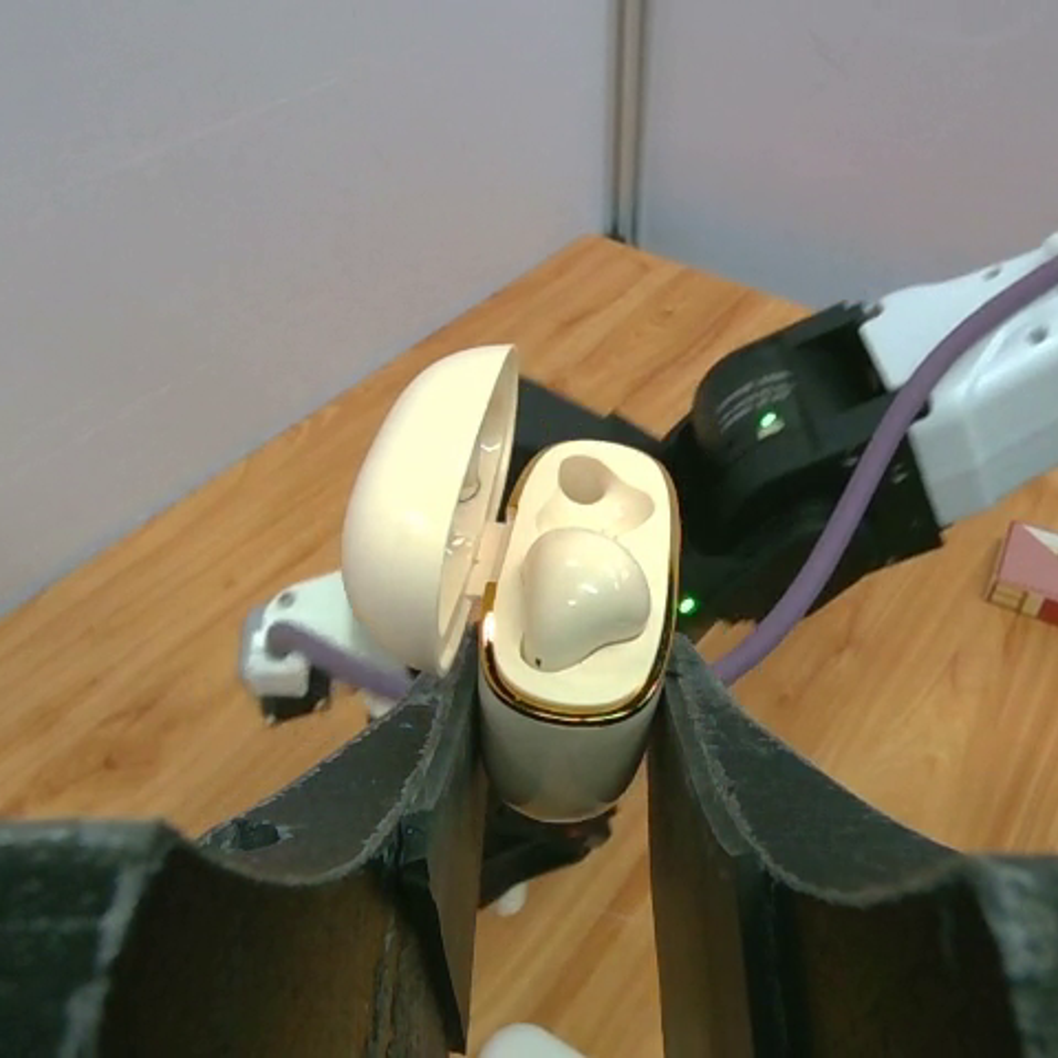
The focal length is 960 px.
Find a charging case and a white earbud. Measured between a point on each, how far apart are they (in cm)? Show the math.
Charging case: at (437, 556), depth ≈ 9.9 cm
White earbud: at (587, 585), depth ≈ 10.7 cm
Difference in the image plane ≈ 1.6 cm
Depth difference = 10.7 - 9.9 = 0.8 cm
Total distance = sqrt(difference in the image plane^2 + depth difference^2) = sqrt(1.6^2 + 0.8^2) = 1.8 cm
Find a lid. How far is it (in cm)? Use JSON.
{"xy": [430, 479], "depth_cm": 10.3}
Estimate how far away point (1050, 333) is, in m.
0.271
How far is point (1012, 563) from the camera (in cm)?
62.9
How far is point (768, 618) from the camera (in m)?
0.289
